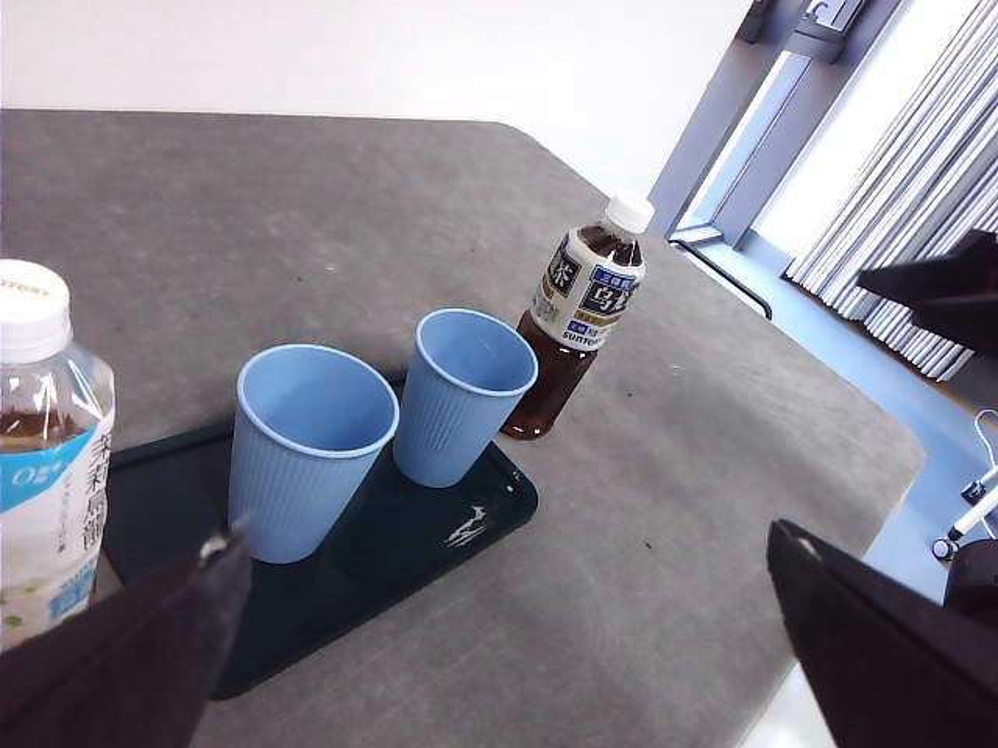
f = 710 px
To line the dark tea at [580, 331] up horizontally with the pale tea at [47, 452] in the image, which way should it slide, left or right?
Left
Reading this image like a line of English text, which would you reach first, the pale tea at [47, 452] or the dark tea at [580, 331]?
The pale tea
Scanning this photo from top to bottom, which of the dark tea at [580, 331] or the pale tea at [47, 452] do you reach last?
The pale tea
